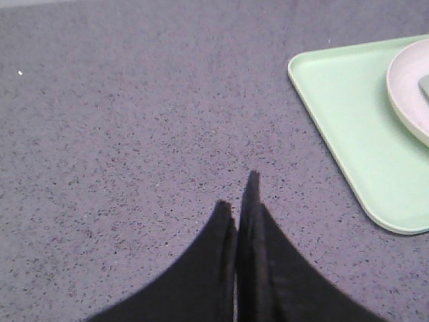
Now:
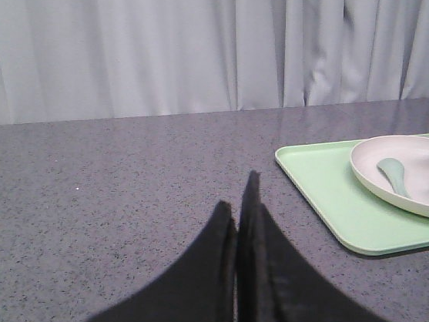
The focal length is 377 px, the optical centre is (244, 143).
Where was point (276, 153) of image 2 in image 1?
[290, 65]
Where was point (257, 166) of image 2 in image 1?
[265, 84]
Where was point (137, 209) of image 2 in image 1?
[113, 158]
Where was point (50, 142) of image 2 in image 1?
[3, 45]
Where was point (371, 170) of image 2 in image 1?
[411, 92]
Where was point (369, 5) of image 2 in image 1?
out of view
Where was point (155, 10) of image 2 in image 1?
out of view
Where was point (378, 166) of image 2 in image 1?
[421, 85]
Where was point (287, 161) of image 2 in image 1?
[303, 77]
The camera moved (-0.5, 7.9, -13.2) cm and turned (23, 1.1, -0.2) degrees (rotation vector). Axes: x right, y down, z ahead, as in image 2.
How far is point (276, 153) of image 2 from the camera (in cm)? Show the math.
Same point in image 1: (290, 65)
Lens distortion: small
With the camera's turn undone = (290, 65) rotated by (-23, -1.1, 0.2) degrees = (283, 219)
Shift in y = 219 - 153 = 66 px
Pixels from centre = 219 - 143 = 76 px
Depth = (focal length * move down - pixels from centre * move ahead) / shift = (377 * 7.9 - 76 * (-13.2)) / 66 = (2978.3 - (-1003.2)) / 66 = 3981.5 / 66 = 60.3 cm
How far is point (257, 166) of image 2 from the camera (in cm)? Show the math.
Same point in image 1: (265, 84)
Lens distortion: small
With the camera's turn undone = (265, 84) rotated by (-23, -1.1, 0.2) degrees = (258, 238)
Shift in y = 238 - 166 = 72 px
Pixels from centre = 238 - 143 = 95 px
Depth = (focal length * move down - pixels from centre * move ahead) / shift = (377 * 7.9 - 95 * (-13.2)) / 72 = (2978.3 - (-1254)) / 72 = 4232.3 / 72 = 58.8 cm
